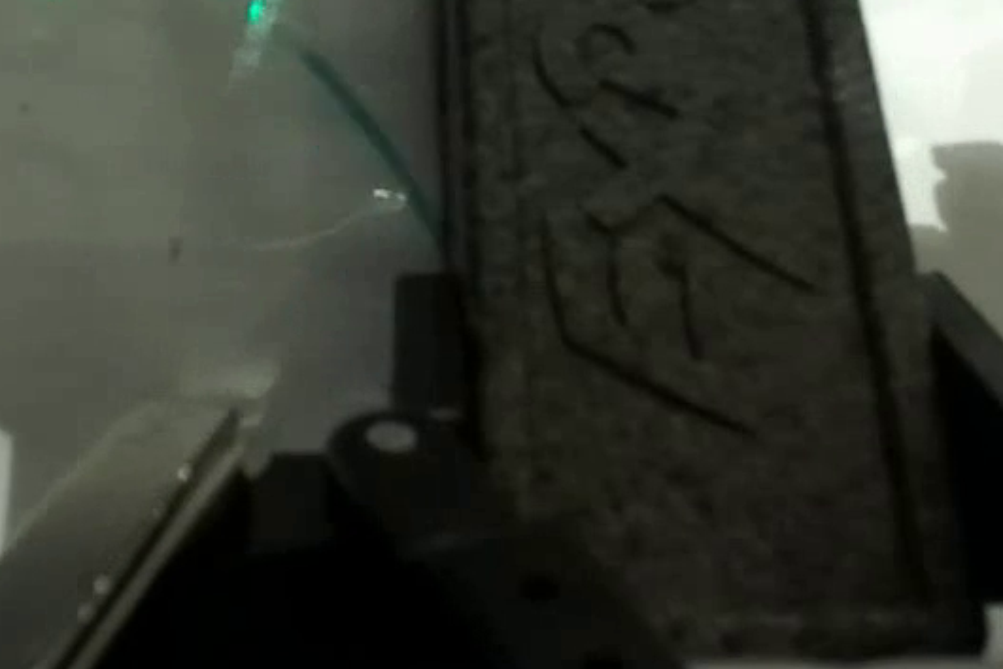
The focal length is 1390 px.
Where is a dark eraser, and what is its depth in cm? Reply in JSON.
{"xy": [679, 237], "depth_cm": 14.9}
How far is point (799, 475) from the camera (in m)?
0.138
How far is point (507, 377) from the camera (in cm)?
14.1
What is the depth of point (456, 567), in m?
0.097
